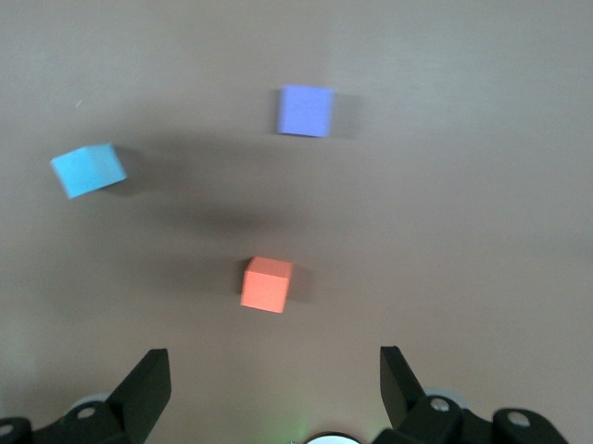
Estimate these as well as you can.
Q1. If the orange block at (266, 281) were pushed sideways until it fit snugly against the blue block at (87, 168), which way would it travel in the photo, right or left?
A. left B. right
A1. A

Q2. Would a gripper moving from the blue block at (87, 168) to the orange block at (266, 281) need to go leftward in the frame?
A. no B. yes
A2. A

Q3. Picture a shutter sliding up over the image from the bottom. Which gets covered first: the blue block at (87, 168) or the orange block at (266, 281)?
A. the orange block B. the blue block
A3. A

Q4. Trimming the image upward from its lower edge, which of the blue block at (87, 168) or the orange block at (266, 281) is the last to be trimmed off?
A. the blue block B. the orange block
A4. A

